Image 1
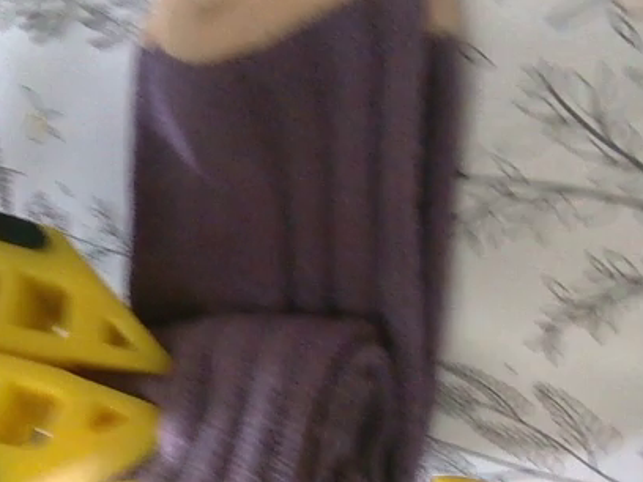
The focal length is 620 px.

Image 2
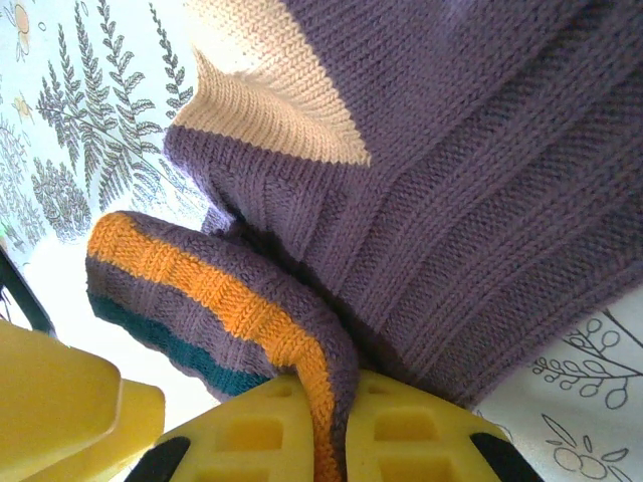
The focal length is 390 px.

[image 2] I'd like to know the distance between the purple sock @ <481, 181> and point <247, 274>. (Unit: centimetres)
4.8 cm
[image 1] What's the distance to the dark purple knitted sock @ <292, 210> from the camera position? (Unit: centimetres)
13.0 cm
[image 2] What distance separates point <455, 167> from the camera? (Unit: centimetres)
6.6 cm
